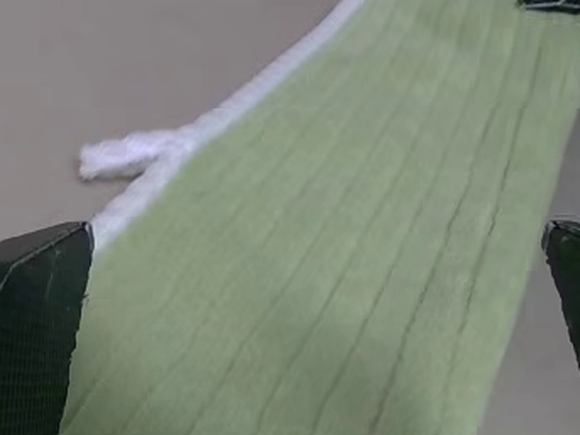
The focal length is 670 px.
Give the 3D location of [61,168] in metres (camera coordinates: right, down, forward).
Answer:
(-0.075, -0.016, 0.217)

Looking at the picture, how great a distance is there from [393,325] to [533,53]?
0.22 meters

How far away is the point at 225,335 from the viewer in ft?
0.58

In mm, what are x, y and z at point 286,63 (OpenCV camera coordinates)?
(-2, -70, 302)

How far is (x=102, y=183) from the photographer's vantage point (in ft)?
0.71

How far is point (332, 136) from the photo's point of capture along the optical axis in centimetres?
26.3

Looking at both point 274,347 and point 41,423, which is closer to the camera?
point 41,423

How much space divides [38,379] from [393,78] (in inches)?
10.16

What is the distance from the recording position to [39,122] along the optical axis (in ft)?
0.76

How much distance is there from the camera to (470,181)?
263 millimetres

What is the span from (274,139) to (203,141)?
1.09 inches

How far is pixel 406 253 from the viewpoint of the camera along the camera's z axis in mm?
221

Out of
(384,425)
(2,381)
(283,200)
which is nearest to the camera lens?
(2,381)

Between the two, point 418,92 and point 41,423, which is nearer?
point 41,423

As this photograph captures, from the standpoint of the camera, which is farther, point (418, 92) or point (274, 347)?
point (418, 92)

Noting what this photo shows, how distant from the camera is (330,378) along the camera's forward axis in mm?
175

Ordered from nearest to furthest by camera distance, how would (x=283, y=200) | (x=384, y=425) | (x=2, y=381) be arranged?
1. (x=2, y=381)
2. (x=384, y=425)
3. (x=283, y=200)

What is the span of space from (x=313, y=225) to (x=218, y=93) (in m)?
0.08

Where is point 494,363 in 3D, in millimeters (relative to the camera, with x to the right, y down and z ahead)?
(58, 41, 194)

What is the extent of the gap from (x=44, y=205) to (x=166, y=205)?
3.8 centimetres

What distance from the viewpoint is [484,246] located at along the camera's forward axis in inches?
9.23

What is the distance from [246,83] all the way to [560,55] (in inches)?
7.07

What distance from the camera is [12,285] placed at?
0.238 ft
